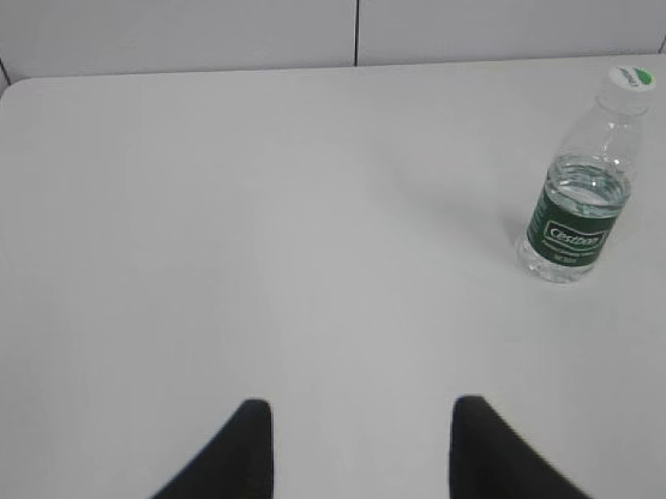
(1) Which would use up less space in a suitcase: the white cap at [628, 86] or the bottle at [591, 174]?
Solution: the white cap
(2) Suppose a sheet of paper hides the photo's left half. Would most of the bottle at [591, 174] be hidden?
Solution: no
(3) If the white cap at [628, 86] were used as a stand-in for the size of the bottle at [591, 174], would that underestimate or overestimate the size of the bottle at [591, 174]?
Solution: underestimate
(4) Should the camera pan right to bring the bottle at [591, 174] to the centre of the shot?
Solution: yes
